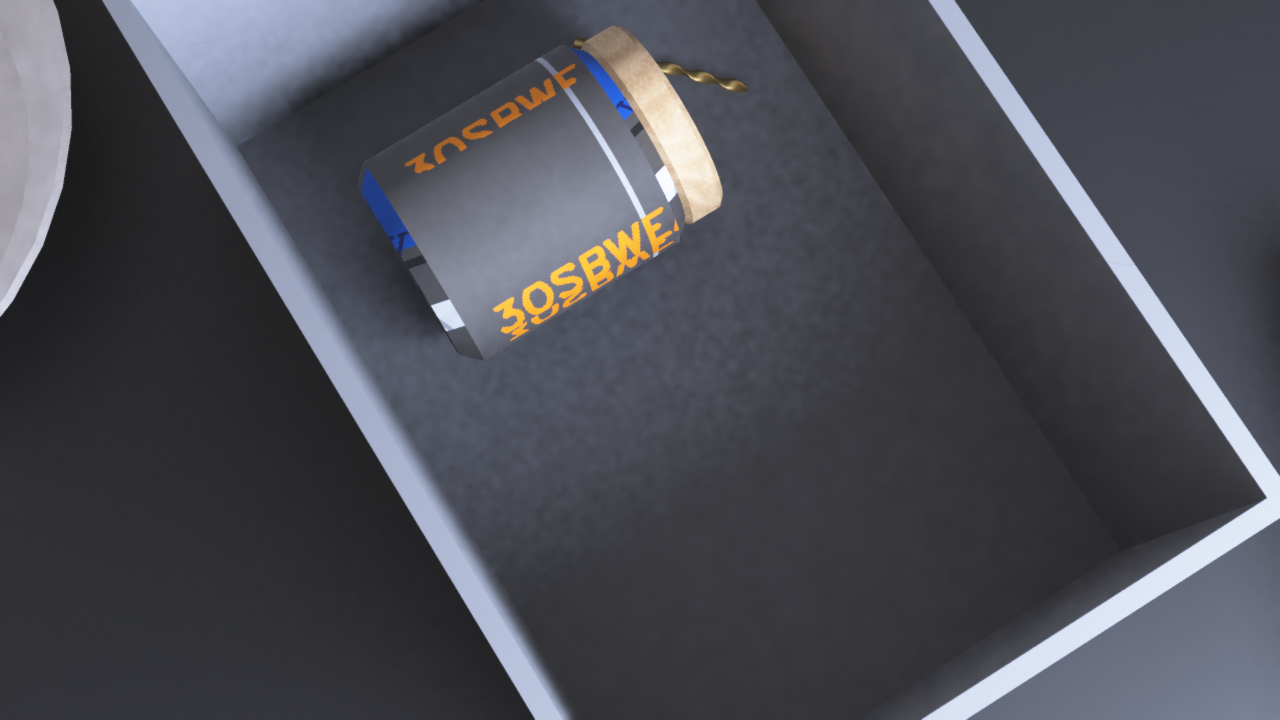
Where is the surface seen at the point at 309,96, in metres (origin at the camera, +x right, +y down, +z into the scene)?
(-0.118, -0.094, 0.717)

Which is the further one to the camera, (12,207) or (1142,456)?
(12,207)

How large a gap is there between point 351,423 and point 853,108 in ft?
0.678

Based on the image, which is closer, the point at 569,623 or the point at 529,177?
the point at 529,177

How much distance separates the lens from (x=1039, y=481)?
2.288 feet

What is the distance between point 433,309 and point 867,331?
0.524 ft

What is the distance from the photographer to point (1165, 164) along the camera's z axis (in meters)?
0.720

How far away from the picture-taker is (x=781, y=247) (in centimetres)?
71.3

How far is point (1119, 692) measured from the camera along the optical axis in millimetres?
687

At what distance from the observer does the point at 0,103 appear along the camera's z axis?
72.3cm

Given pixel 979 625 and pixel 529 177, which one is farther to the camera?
pixel 979 625

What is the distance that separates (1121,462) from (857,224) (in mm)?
136

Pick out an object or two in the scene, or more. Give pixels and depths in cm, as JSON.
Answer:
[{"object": "jar", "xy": [542, 190], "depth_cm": 63.8}]

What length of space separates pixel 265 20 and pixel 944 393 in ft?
0.866

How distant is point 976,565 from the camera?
2.271 ft

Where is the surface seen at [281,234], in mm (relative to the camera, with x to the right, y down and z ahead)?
(-113, -40, 633)

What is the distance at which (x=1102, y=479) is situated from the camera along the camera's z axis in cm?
66.4

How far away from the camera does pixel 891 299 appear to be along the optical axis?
0.709 m
